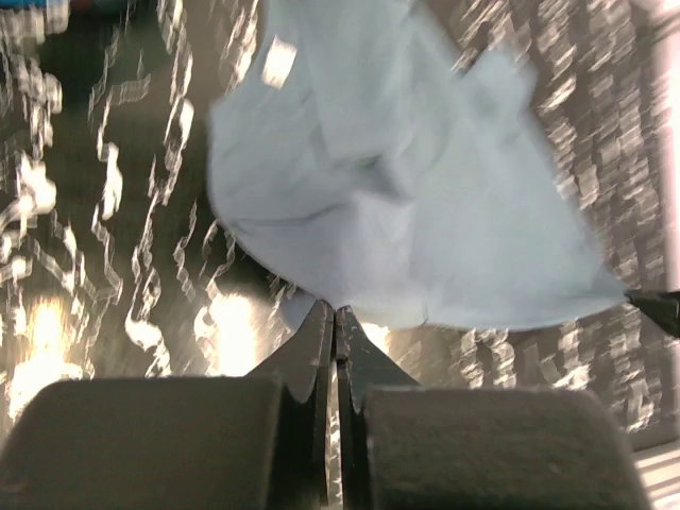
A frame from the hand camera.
In this photo, of the blue-grey t-shirt @ [425, 203] and the spot at pixel [85, 162], the more distant one is the blue-grey t-shirt @ [425, 203].
Measured from the camera, the spot at pixel [91, 213] is 33.6 cm away.
The depth at the spot at pixel [627, 417] is 60.9 cm.
Measured from the camera, the spot at pixel [411, 352] sits behind the spot at pixel [570, 494] by 42.7 cm.
Judging by eye, the spot at pixel [456, 154] is 49.3 cm from the camera.
In this image, the depth of the spot at pixel [208, 367] is roughly 36.6 cm.
A straight line from the blue-grey t-shirt @ [425, 203] to the spot at pixel [570, 494] would be 45.7 cm long.
